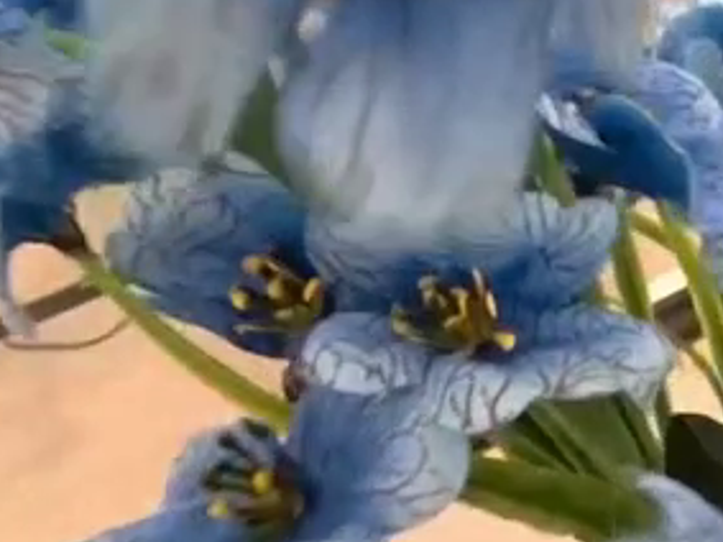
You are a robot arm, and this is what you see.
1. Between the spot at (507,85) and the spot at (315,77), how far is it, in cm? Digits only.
1.8
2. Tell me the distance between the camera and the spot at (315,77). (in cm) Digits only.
7.9
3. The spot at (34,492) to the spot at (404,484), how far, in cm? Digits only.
170.2
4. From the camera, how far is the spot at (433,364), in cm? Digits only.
8.5
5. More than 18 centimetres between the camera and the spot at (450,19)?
no
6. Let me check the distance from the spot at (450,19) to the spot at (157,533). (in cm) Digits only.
5.3
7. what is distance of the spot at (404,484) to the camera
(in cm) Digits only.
7.9
